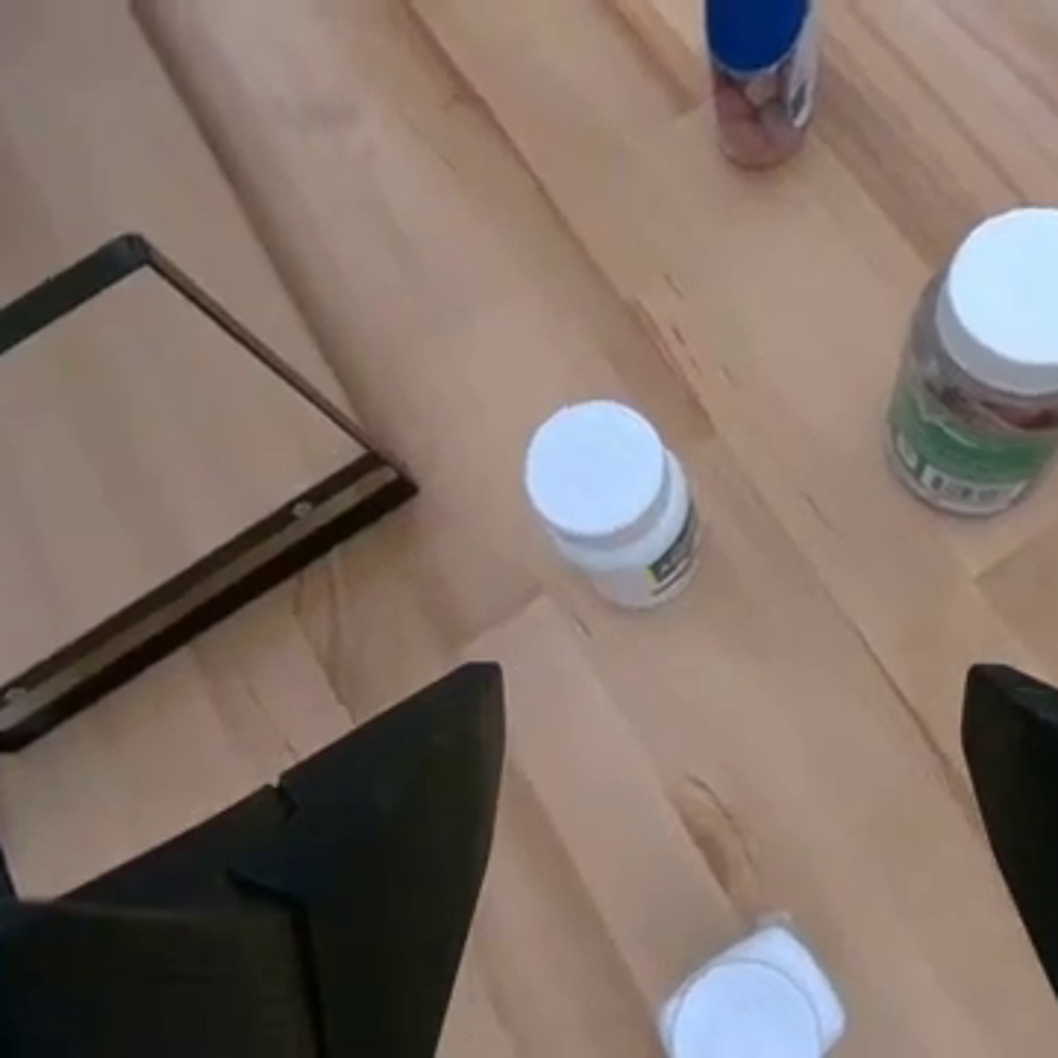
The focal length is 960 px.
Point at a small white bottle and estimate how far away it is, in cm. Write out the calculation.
Location: (606, 480)
Edge pixels: (554, 539), (679, 467)
Apparent size = √((679 - 554)² + (539 - 467)²) = 144 px
Real size ≈ 4.4 cm
Depth = focal length · real size / apparent size = 960 · 4.4 / 144 = 29.3 cm
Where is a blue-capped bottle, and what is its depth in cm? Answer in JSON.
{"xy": [768, 92], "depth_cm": 37.1}
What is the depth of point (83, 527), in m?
0.365
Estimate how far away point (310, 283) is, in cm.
43.7
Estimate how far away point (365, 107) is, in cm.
46.2
